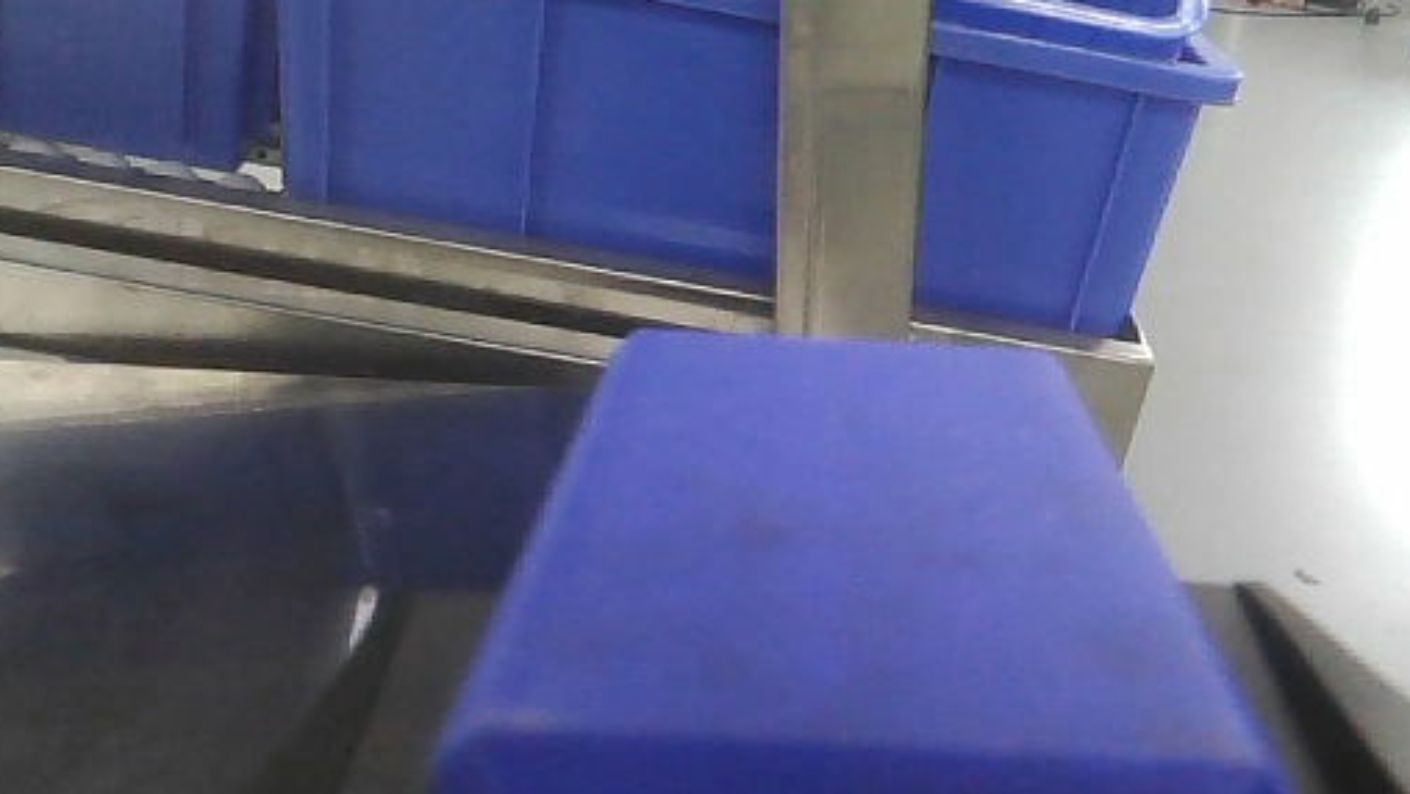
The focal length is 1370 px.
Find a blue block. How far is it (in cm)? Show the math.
Position in the image: (853, 714)
Opposite edges: (473, 676), (1228, 676)
Span in the image = 1228 − 473 = 755 px
Physical span ≈ 4.1 cm
Depth = focal length × physical span ÷ span in the image = 1370 × 4.1 ÷ 755 = 7.4 cm
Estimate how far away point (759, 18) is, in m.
0.632
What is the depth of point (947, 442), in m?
0.101
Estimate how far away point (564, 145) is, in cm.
67.7
